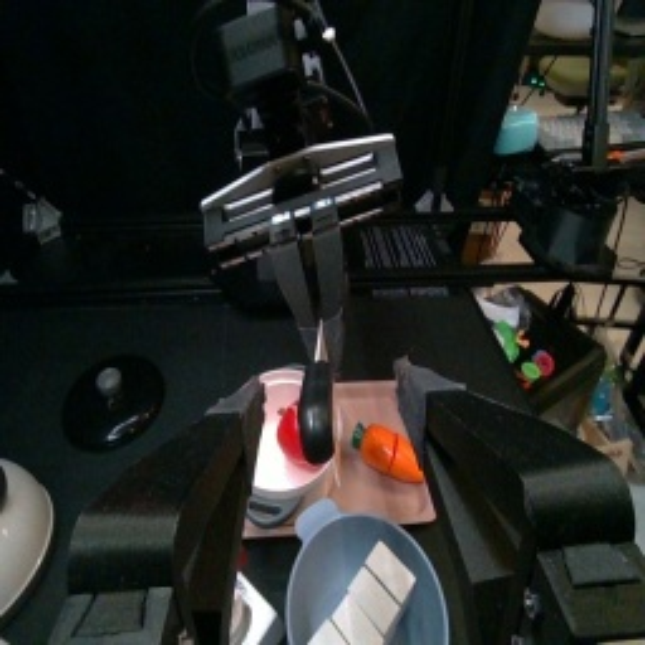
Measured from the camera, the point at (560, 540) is 71 mm away.
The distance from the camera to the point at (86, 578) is 68 mm.
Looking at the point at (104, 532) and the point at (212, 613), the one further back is the point at (212, 613).
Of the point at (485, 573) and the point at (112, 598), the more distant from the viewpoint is the point at (485, 573).
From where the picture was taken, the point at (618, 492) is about 72 mm away.
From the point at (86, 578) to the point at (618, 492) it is 96 mm.
